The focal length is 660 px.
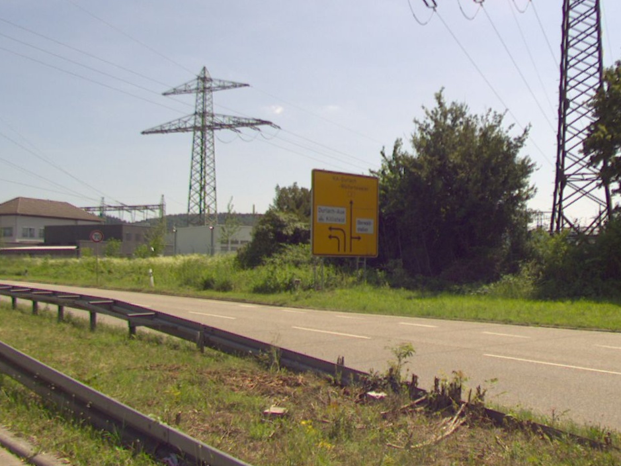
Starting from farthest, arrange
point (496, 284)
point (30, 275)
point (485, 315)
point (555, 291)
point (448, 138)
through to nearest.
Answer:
point (30, 275) → point (448, 138) → point (496, 284) → point (555, 291) → point (485, 315)

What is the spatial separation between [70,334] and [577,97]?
30957mm

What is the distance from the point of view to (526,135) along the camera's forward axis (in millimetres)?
30036

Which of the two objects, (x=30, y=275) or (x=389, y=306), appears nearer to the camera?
(x=389, y=306)

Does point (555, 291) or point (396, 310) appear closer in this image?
point (396, 310)

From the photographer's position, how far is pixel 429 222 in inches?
1233

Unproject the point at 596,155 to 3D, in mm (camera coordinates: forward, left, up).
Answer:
(29499, -13291, 3488)

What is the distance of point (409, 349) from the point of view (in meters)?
12.1

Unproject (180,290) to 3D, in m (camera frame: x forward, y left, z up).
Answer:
(33.81, 6.40, -2.79)

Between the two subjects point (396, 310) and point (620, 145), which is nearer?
point (396, 310)

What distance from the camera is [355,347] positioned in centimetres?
1243

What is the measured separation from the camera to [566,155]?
117ft

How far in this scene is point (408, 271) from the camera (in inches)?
1377

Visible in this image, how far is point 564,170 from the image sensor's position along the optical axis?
3323cm

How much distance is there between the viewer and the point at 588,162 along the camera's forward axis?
29432 mm

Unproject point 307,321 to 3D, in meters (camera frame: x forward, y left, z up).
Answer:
(19.07, 0.03, -2.46)

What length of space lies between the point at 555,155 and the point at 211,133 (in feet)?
177

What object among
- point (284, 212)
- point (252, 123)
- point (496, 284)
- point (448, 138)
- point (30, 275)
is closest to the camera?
point (496, 284)

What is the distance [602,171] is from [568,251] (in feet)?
28.0

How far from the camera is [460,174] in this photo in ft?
96.6

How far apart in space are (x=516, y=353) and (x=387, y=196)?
23.1 m

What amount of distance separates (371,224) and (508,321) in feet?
34.1

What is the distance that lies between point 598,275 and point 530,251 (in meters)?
4.66
